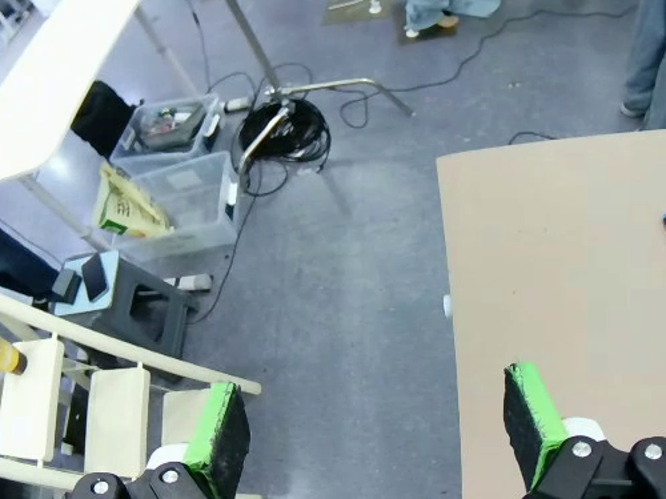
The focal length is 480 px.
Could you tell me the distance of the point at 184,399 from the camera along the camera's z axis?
1.38 metres

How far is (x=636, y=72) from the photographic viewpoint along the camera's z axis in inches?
52.59

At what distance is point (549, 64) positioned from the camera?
71.11 inches

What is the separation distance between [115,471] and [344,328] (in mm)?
823

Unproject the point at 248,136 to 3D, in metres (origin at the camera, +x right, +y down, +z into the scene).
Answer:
(-0.370, -0.492, 2.044)

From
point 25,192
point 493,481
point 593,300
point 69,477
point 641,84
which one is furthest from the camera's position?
point 25,192

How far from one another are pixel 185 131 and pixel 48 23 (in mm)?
805

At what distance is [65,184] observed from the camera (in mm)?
2448

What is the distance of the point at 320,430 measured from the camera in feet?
4.55

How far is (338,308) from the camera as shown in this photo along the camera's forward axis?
1571 mm

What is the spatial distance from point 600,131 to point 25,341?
1.99m

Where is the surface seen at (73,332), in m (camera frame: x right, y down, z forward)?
(-0.637, 0.200, 1.059)

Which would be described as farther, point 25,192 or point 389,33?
point 25,192

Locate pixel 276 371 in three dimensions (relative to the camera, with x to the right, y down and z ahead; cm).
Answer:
(-18.5, 39.6, 152.6)

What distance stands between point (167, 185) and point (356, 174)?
0.80 meters

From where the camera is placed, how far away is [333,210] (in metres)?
1.77

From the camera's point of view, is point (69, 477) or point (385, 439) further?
point (385, 439)

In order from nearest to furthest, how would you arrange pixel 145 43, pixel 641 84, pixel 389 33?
pixel 641 84, pixel 389 33, pixel 145 43

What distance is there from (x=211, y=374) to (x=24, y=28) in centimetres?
565.0

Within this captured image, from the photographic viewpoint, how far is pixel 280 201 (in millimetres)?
1875

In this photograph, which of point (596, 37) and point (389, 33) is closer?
point (596, 37)

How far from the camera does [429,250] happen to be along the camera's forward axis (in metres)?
1.57

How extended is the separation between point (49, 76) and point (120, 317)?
804 millimetres
